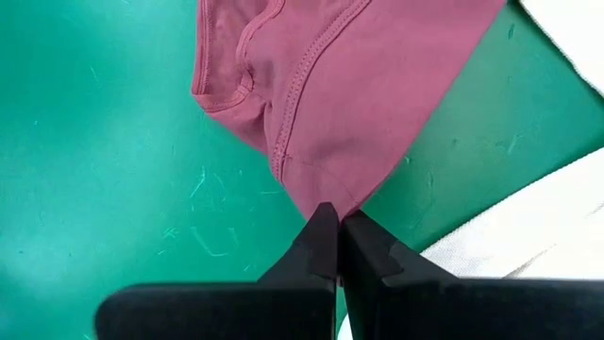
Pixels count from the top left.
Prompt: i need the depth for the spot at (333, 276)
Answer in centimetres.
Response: 6.1 centimetres

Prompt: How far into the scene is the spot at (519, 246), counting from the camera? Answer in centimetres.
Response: 12.4 centimetres

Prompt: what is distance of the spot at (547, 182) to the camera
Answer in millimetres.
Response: 123 millimetres

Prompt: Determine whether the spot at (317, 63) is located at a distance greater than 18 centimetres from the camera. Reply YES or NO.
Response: NO

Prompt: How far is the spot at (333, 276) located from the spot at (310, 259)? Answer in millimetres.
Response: 7 millimetres

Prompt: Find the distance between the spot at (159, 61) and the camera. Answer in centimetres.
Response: 16.8 centimetres

